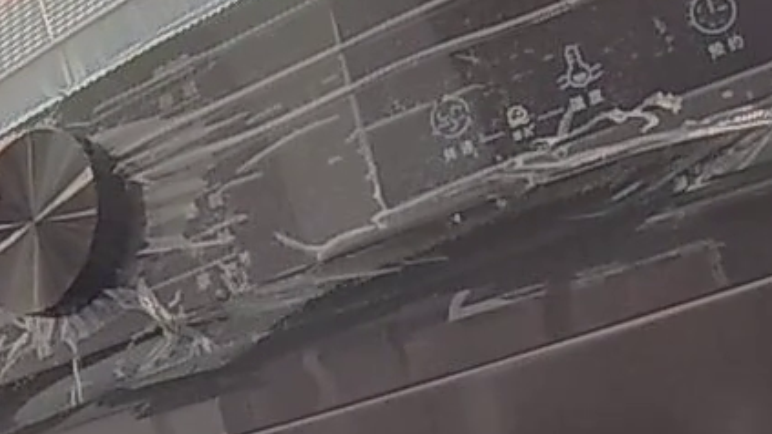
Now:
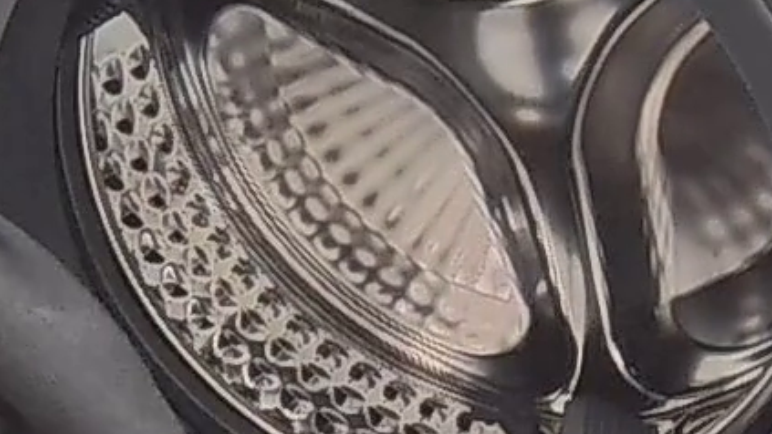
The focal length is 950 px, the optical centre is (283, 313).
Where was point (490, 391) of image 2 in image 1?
out of view
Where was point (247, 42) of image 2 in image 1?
out of view
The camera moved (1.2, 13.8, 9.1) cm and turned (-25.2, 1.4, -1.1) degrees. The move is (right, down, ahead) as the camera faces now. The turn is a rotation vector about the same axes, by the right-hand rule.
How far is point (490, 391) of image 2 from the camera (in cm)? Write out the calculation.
Same point in image 1: out of view, so can't triangulate
Depth by eye ≈ 64.5 cm
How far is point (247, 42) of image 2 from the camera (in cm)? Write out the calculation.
Same point in image 1: out of view, so can't triangulate
Depth by eye ≈ 61.9 cm
